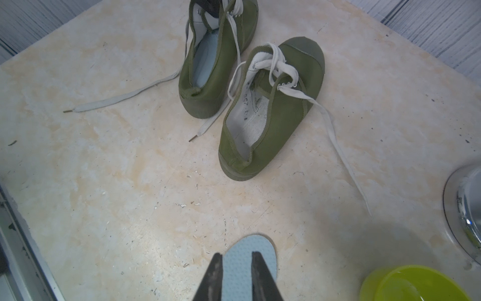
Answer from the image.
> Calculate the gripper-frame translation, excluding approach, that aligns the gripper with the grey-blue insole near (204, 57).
5.8 cm to the left, then 10.3 cm up
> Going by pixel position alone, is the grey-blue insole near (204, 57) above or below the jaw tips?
above
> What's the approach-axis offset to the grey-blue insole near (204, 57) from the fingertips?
25.6 cm
